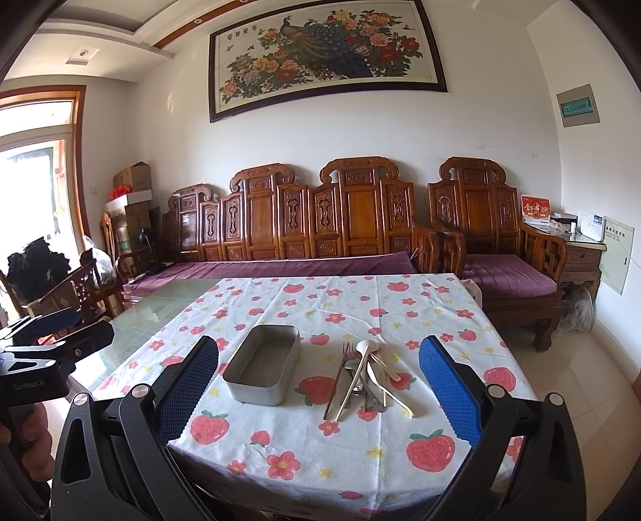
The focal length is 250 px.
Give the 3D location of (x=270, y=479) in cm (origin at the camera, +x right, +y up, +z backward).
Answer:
(-7.2, -30.8, -26.2)

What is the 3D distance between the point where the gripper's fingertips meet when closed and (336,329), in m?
0.53

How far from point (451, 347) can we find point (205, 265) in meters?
1.73

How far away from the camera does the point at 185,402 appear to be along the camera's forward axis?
0.07 meters

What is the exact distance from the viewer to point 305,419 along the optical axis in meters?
0.38

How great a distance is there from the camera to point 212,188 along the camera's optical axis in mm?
1803

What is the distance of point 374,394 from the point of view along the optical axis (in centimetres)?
41.2

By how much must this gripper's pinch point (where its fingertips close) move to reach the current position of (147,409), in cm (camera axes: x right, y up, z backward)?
(-5.7, -0.9, 7.3)

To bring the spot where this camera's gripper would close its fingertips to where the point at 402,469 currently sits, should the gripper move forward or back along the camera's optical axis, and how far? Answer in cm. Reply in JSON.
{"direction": "forward", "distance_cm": 12.7}

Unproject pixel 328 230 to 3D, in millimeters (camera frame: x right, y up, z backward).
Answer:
(63, 263, -1615)

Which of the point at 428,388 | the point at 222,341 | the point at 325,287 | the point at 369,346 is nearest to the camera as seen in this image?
the point at 428,388

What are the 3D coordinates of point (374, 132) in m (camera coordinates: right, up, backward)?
(0.369, 0.922, -1.436)

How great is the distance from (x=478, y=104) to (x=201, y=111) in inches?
85.35

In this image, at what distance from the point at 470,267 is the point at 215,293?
48.39 inches

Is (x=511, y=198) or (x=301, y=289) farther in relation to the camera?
(x=511, y=198)

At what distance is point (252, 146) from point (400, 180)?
109.5cm

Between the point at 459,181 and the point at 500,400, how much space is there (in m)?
1.69

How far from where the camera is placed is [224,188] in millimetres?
1783

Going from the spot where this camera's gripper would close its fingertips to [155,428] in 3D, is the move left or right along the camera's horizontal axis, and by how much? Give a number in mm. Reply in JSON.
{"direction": "left", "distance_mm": 53}

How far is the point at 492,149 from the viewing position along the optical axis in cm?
126.1

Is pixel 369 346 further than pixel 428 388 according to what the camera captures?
Yes

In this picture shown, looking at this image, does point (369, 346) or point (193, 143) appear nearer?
point (369, 346)

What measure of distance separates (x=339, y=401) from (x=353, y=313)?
1.075 feet

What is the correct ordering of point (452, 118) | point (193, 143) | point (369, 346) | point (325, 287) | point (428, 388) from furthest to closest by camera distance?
1. point (193, 143)
2. point (452, 118)
3. point (325, 287)
4. point (369, 346)
5. point (428, 388)

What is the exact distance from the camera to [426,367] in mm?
97

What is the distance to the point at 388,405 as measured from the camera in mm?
385

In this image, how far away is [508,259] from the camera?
1.18 meters
